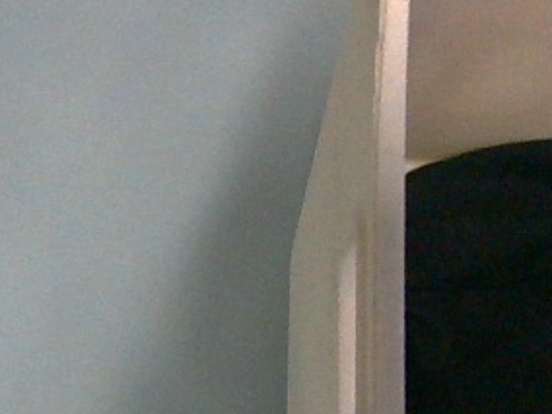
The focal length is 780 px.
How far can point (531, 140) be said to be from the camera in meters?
0.30

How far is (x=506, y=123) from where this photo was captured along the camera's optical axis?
285 mm

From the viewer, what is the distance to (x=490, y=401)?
0.899 feet

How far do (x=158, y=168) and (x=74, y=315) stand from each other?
3.44 inches

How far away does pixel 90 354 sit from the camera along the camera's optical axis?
365 millimetres

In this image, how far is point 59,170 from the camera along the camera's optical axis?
1.314 ft

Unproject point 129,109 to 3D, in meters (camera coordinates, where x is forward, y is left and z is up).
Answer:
(0.417, 0.077, 0.050)

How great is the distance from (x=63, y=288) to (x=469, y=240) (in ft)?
0.65

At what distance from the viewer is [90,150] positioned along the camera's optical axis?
1.332 feet

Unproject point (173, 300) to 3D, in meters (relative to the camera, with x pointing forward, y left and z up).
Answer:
(0.377, 0.050, -0.046)

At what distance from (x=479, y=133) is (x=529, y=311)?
0.07 meters

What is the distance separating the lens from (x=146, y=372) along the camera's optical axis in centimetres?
36.2

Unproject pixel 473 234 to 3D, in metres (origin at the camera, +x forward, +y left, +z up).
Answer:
(0.294, -0.075, -0.011)

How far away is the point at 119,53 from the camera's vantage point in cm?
42.9

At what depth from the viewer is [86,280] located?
379 millimetres
